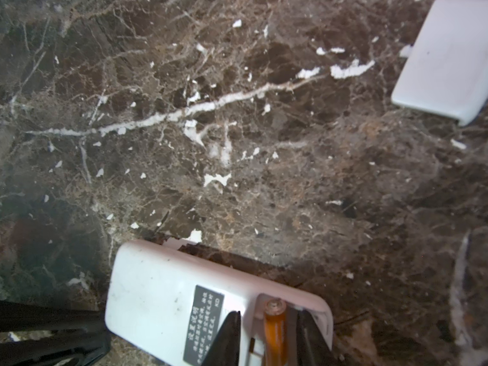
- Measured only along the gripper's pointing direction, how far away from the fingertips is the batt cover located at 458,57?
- Around 4.6 cm.
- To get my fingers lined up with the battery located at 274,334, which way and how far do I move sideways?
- Right by 0.4 cm.
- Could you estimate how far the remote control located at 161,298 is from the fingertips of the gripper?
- Around 6.2 cm.
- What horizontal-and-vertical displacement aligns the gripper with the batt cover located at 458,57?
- Right by 8.4 cm / up by 9.6 cm.
